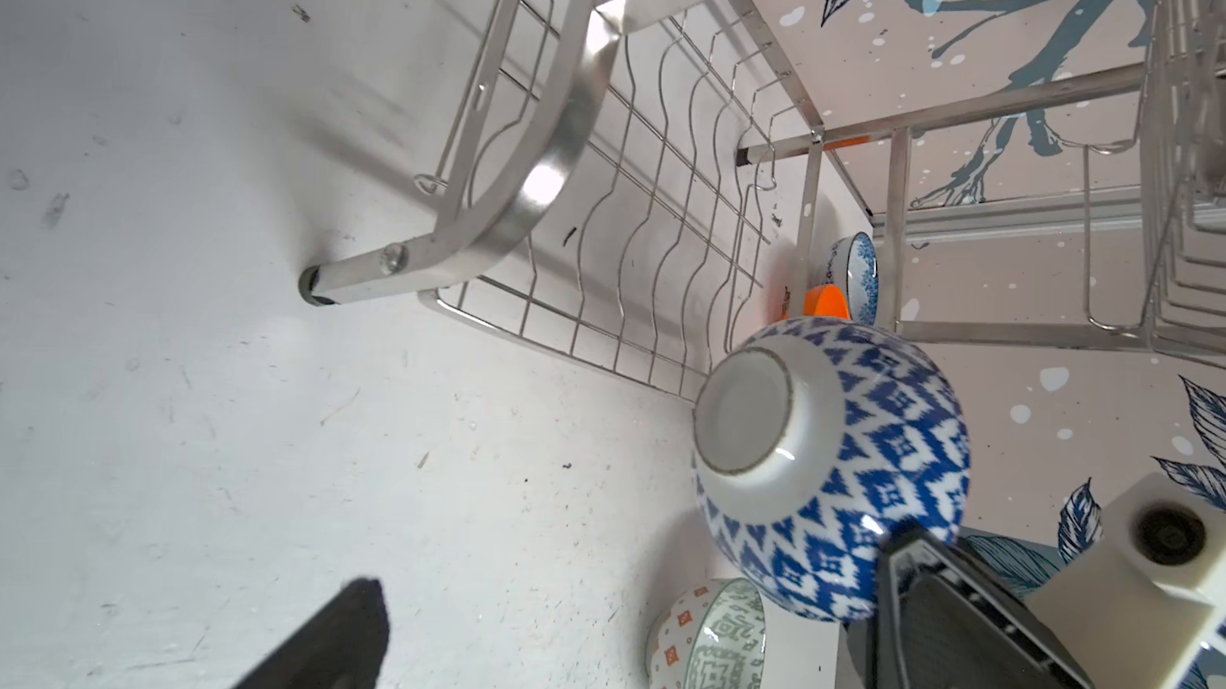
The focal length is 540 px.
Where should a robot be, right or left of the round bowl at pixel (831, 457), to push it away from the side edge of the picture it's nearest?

right

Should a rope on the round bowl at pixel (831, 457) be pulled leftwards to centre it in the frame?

yes

